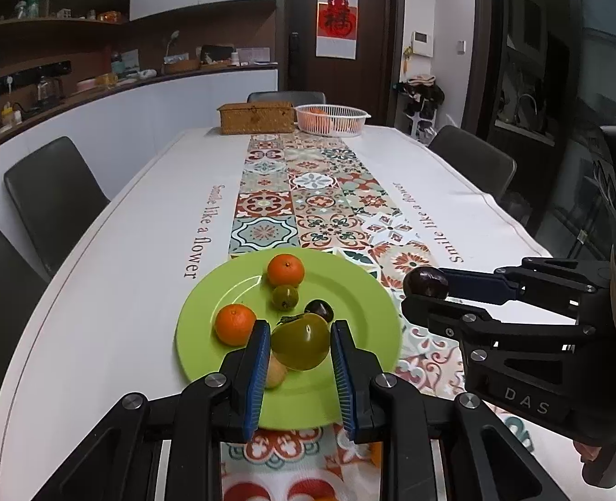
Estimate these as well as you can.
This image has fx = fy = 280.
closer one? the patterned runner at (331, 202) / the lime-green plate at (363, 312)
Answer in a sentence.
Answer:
The closer one is the lime-green plate.
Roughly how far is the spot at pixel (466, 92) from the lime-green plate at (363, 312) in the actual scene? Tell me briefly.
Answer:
Around 1.947 metres, point to point.
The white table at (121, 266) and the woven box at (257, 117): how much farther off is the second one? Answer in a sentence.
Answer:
It's 0.516 metres deeper.
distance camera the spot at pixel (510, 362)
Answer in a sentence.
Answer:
The spot at pixel (510, 362) sits about 0.079 metres away.
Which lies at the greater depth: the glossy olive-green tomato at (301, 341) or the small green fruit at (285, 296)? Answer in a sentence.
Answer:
The small green fruit is the more distant one.
